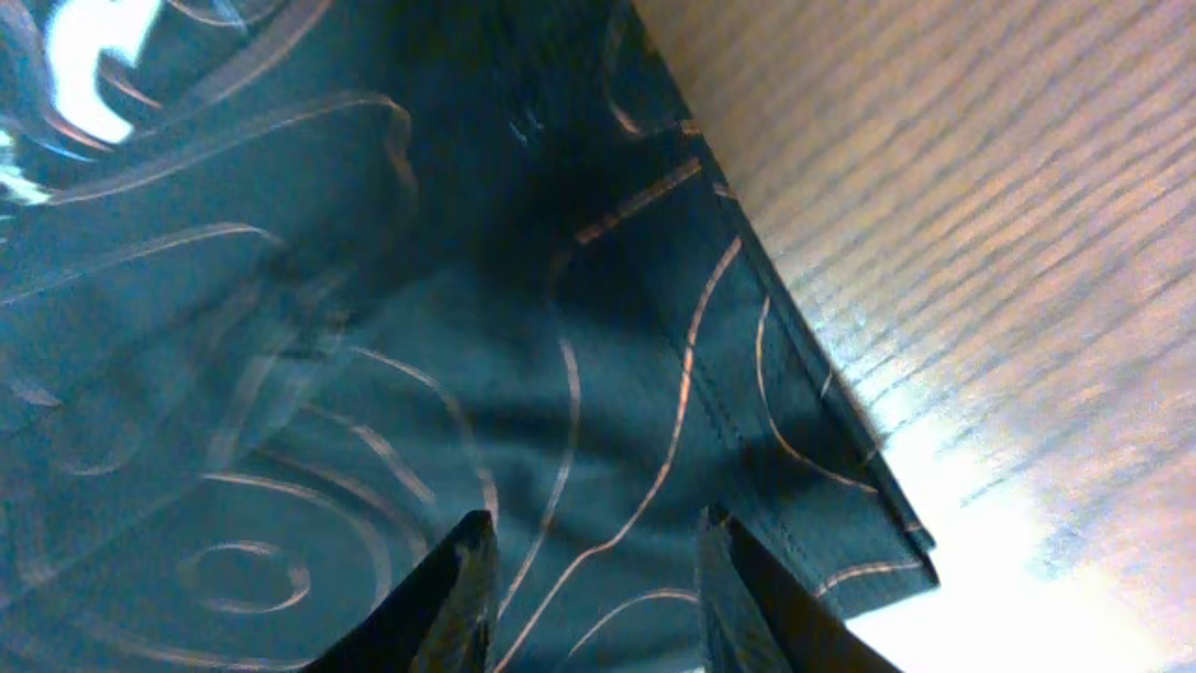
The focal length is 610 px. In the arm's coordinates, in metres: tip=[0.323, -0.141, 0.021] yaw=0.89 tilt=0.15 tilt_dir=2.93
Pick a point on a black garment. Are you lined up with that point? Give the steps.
Black garment: at (397, 305)
Where the gripper would land: (603, 453)
Offset right in the picture ≈ -0.041 m
Offset up in the picture ≈ 0.032 m
Picture right, in the arm's axes = (cos(yaw), sin(yaw)) = (cos(0.89), sin(0.89)) = (0.629, 0.777)
Picture up, in the arm's axes = (-sin(yaw), cos(yaw)) = (-0.777, 0.629)
Move = offset right × picture right + offset up × picture up = -0.041 × (0.629, 0.777) + 0.032 × (-0.777, 0.629) = (-0.051, -0.012) m
Target = tip + move = (0.323, -0.141) + (-0.051, -0.012) = (0.272, -0.153) m
Distance to move = √((-0.051)² + (-0.012)²) = 0.052 m
Lined up (within 0.02 m)? 0.052 ≥ 0.02, so no
